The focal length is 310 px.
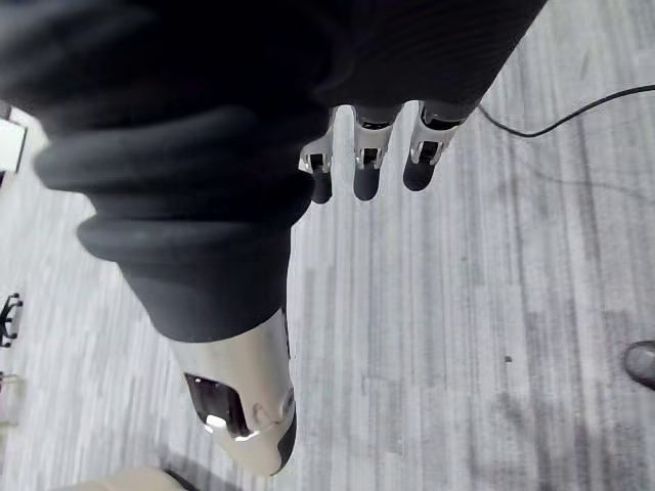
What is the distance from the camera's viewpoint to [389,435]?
62.3 centimetres

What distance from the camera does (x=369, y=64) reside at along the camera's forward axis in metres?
0.050

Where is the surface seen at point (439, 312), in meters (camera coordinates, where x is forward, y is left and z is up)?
(0.608, -0.237, -0.109)

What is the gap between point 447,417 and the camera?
22.18 inches

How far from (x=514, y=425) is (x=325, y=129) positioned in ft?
2.042

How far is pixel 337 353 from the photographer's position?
2.422ft

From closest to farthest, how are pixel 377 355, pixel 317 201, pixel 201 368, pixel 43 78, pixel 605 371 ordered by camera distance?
pixel 43 78, pixel 201 368, pixel 317 201, pixel 605 371, pixel 377 355

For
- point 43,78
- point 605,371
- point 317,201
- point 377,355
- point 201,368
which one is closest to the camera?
point 43,78

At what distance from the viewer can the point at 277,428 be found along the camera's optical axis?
3.12 inches

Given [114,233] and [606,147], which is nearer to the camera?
[114,233]

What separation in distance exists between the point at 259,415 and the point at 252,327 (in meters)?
0.025

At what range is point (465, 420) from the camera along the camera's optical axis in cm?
54.6

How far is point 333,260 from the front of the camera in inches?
31.52

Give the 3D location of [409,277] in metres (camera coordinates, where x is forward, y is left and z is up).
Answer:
(0.658, -0.193, -0.044)

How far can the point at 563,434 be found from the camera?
462 millimetres

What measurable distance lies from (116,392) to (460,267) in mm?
1691

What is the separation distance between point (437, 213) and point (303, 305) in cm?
41.5

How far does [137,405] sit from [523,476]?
145.2cm

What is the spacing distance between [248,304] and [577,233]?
62.0cm

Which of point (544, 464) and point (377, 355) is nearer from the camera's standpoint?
point (544, 464)

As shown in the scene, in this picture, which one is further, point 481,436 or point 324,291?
point 324,291

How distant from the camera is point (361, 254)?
748 mm

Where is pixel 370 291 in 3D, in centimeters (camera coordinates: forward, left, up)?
(71.1, -11.9, -7.8)
